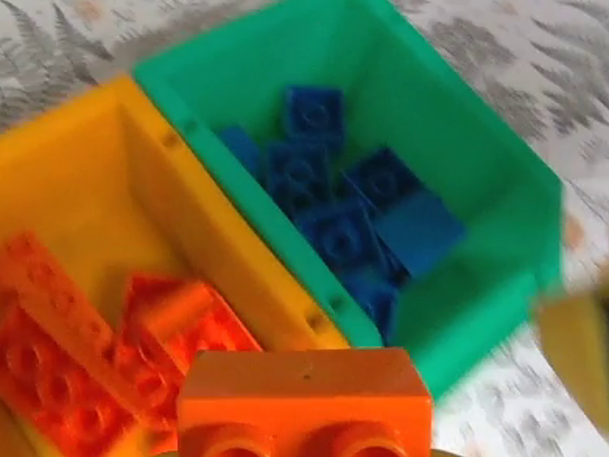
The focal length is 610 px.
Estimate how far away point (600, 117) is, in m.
0.379
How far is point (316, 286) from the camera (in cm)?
21.7
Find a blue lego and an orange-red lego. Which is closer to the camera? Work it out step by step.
Blue lego: at (418, 228), depth ≈ 28.5 cm
Orange-red lego: at (304, 446), depth ≈ 7.1 cm
Comparison: 7.1 < 28.5
Closer: orange-red lego
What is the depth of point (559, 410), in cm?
30.1
